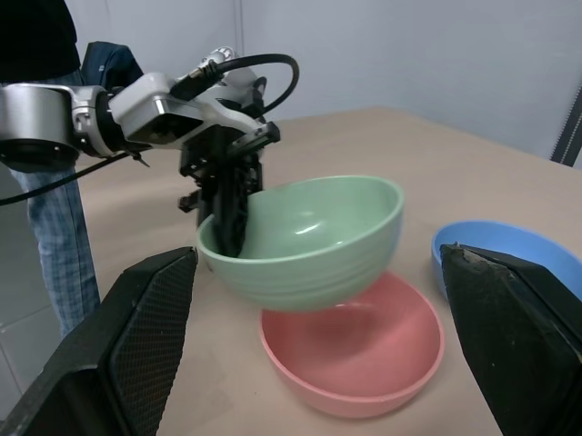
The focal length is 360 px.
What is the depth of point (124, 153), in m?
0.362
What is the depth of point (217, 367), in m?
0.275
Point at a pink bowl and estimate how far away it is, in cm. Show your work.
Pixel: (356, 358)
Edge pixels: (279, 375), (441, 325)
Size in the image = √((441 − 279)² + (375 − 325)²) = 170 px
Physical size ≈ 11.9 cm
Depth = focal length × physical size / size in the image = 360 × 11.9 / 170 = 25.2 cm
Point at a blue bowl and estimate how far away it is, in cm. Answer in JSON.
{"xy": [489, 235], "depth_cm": 35.8}
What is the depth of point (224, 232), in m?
0.263
